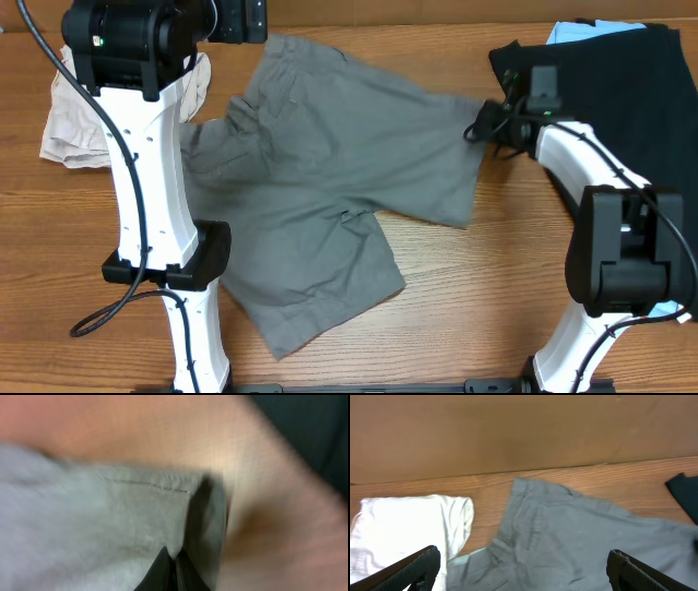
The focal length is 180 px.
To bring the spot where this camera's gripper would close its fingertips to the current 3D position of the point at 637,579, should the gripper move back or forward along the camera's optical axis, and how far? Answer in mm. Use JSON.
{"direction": "back", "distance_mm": 24}

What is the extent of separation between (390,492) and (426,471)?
0.145 m

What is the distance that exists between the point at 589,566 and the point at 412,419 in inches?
20.67

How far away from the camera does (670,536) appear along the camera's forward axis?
488mm

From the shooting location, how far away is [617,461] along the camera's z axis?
579 millimetres

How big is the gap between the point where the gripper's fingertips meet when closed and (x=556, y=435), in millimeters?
388

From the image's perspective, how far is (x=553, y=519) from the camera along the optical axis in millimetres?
508

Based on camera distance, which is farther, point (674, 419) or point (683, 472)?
point (683, 472)

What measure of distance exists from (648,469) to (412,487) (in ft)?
2.502

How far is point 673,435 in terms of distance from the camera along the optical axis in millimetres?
485

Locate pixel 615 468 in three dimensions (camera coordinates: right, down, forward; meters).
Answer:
(0.299, -0.083, 0.577)

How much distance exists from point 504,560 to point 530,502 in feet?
0.577

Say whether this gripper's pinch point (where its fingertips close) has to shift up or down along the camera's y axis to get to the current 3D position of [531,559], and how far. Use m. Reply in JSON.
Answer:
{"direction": "down", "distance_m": 0.140}

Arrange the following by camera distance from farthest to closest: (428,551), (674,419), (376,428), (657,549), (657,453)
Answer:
1. (657,453)
2. (657,549)
3. (674,419)
4. (376,428)
5. (428,551)

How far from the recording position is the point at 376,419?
0.335 m

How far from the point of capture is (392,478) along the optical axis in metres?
0.536

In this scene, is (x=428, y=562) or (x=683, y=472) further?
(x=683, y=472)

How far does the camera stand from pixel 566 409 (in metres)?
0.363

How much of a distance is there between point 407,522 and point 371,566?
0.387 ft

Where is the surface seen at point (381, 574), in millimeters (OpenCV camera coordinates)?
(-51, 29, 62)

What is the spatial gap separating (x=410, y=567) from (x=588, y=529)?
48.6 centimetres

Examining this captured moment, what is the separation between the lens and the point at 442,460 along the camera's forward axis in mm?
477

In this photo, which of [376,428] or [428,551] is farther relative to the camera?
[376,428]

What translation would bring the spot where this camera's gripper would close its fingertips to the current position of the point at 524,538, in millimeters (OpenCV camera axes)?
(-2, 88, 391)

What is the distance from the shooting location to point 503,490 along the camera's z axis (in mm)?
544

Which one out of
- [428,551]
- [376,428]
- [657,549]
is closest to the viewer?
[428,551]

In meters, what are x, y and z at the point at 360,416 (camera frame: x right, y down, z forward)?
(-0.306, -0.143, 0.327)
